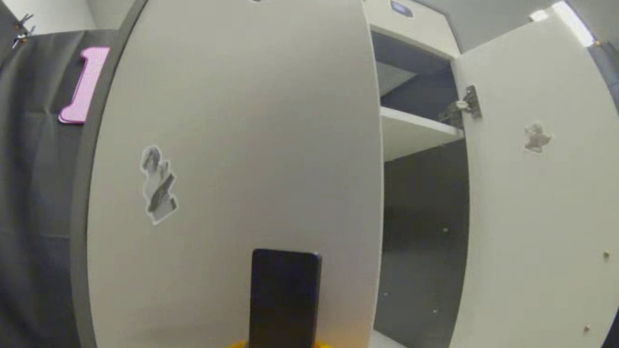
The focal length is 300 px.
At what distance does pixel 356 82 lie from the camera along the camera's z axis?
0.16 metres

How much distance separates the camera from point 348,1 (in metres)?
0.18

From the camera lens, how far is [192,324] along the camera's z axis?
143mm

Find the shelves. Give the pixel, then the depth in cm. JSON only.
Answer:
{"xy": [417, 134], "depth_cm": 43.6}

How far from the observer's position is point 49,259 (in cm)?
48.3

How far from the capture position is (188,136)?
17.4cm

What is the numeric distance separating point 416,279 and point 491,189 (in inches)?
9.77

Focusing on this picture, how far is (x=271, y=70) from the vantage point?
0.569ft

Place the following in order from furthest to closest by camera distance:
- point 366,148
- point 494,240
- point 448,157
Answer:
1. point 448,157
2. point 494,240
3. point 366,148

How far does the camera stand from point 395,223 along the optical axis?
0.59 metres

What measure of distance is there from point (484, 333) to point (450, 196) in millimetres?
263

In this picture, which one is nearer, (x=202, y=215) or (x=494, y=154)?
(x=202, y=215)

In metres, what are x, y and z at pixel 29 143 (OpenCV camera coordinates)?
(-0.741, -0.125, 0.516)

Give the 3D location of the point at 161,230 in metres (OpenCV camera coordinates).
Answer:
(-0.091, 0.039, 0.162)

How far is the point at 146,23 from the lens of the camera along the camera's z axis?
22.3 centimetres

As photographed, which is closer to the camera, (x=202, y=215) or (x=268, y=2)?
(x=202, y=215)

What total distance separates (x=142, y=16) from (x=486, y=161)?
49.3cm

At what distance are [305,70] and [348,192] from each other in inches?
3.46
